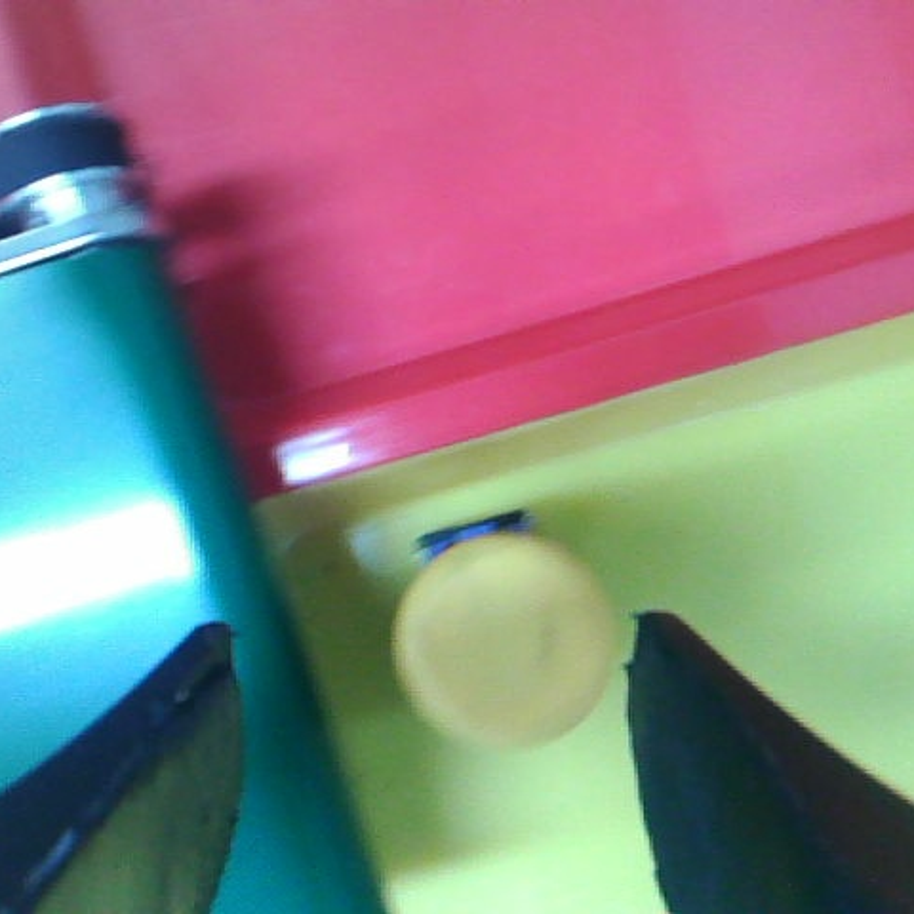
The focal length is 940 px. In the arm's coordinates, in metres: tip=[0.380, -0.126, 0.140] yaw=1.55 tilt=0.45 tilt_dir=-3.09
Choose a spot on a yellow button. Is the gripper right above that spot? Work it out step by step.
Yellow button: pixel (507, 627)
Where the gripper would land: (462, 643)
Error right in the image ≈ 0.008 m
Error up in the image ≈ 0.003 m
Image right, in the arm's axes = (cos(yaw), sin(yaw)) = (cos(1.55), sin(1.55)) = (0.021, 1.000)
Image up, in the arm's axes = (-sin(yaw), cos(yaw)) = (-1.000, 0.021)
Move = error right * image right + error up * image up = 0.008 * (0.021, 1.000) + 0.003 * (-1.000, 0.021) = (-0.003, 0.008) m
Goal = tip + move = (0.380, -0.126) + (-0.003, 0.008) = (0.377, -0.118) m
Length of the move = sqrt((-0.003)^2 + 0.008^2) = 0.009 m
Lined up (within 0.02 m)? 0.009 < 0.02, so yes
